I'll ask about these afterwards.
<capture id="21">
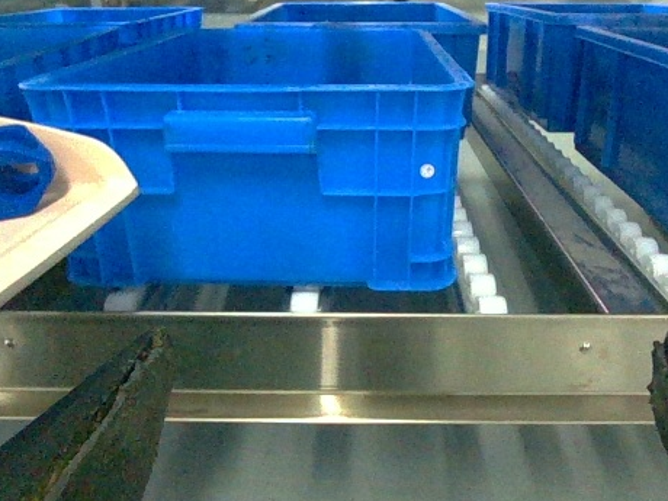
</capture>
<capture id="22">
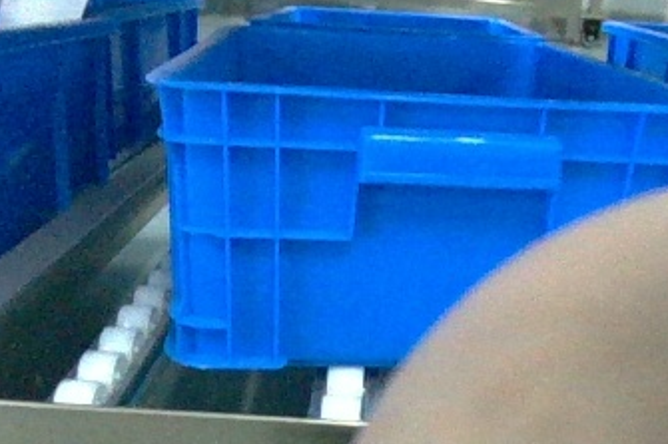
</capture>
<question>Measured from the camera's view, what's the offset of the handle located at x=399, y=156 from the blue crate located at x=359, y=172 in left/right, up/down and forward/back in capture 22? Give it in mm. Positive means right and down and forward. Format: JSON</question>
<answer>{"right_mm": 20, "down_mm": -7, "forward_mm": -5}</answer>
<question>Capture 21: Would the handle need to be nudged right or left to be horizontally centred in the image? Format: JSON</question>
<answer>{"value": "right"}</answer>
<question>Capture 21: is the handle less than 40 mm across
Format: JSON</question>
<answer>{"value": true}</answer>
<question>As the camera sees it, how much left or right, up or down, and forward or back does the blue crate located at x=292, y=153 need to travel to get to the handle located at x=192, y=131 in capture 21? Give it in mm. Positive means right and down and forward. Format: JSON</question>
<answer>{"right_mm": -67, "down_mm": -14, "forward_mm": -3}</answer>
